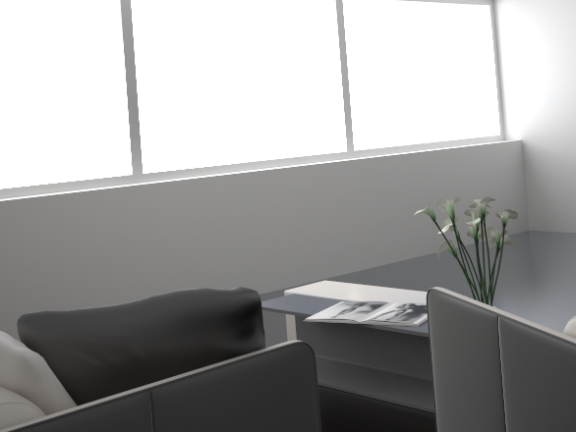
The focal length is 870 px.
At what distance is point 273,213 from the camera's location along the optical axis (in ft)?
20.8

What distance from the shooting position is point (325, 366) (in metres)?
4.25

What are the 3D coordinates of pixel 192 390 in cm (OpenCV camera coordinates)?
(-20, 37, 192)

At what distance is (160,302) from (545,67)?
662cm

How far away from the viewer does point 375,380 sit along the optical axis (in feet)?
13.0

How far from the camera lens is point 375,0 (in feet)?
23.9

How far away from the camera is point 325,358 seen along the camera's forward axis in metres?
4.39

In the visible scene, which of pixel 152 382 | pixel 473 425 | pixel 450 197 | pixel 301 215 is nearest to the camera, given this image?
pixel 152 382

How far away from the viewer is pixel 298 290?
15.1 ft

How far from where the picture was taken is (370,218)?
6938 mm

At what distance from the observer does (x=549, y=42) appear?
7.78m

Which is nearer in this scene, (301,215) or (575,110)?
(301,215)

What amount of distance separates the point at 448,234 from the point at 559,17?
225 centimetres

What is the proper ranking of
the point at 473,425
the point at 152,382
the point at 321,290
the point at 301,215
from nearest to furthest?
the point at 152,382 → the point at 473,425 → the point at 321,290 → the point at 301,215

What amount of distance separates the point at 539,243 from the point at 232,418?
5.95 meters

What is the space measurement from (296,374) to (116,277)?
3624 mm

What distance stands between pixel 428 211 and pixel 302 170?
273cm

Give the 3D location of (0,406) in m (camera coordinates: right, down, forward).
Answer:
(-0.54, 0.35, 1.72)

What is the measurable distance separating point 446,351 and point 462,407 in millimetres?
159

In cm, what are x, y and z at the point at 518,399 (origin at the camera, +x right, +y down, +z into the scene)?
(56, 44, 215)

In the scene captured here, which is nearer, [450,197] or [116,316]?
[116,316]

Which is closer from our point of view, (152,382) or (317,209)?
(152,382)

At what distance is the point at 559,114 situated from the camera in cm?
781
